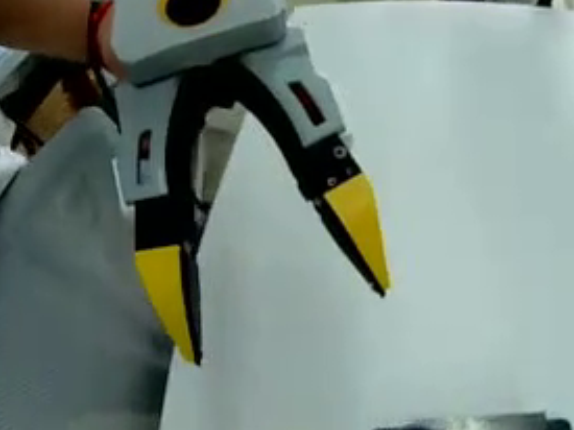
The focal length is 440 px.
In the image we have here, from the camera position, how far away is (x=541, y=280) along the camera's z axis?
0.309 meters

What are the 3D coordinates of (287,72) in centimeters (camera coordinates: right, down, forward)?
(-0.2, -6.6, 20.1)

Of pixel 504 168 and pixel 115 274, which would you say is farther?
pixel 504 168

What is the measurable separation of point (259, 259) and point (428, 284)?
144 mm

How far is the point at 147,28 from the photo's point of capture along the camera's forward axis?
0.548 ft

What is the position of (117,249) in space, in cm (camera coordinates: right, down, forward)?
(-14.7, 2.7, 36.2)

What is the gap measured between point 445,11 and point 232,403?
2.112ft

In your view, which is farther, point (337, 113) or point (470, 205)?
point (470, 205)

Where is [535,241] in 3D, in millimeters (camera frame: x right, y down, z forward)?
(209, 22, 334)

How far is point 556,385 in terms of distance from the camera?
0.833 ft

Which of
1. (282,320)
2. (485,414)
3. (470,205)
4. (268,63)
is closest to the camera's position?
(268,63)

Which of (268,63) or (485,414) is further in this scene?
(485,414)

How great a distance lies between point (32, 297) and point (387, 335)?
27.1 centimetres

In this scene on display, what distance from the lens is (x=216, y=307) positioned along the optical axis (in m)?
0.360

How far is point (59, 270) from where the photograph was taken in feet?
1.042

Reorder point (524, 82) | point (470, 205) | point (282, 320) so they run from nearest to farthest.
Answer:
point (282, 320) < point (470, 205) < point (524, 82)

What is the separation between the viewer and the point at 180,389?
0.319 m

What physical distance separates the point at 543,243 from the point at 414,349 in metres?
0.150

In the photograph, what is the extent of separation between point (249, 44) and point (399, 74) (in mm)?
379

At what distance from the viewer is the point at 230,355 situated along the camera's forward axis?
32.9 cm

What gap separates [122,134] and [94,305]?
0.191m

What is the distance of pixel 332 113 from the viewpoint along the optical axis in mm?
194

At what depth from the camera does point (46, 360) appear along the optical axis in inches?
11.18
